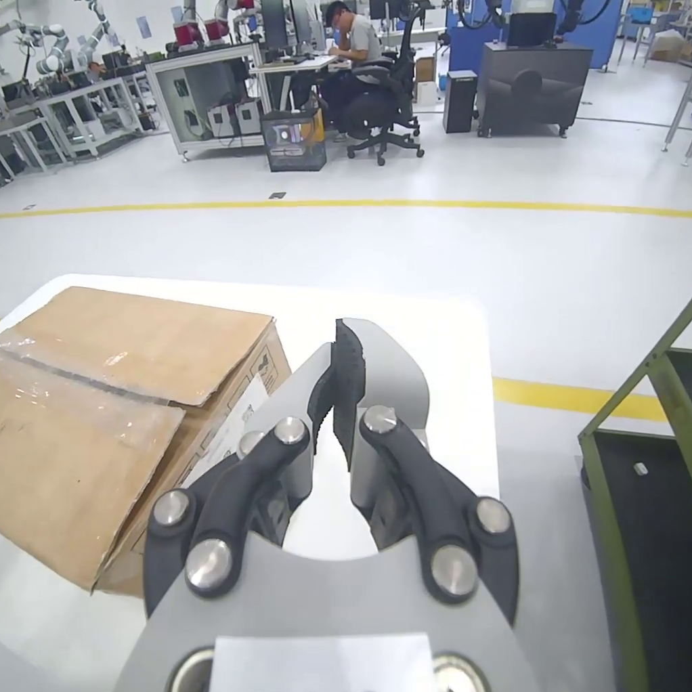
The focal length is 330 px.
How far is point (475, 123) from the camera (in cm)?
311.1
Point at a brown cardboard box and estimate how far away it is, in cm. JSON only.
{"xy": [61, 430], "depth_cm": 25.4}
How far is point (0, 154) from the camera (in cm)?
354.9
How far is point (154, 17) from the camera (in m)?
4.106
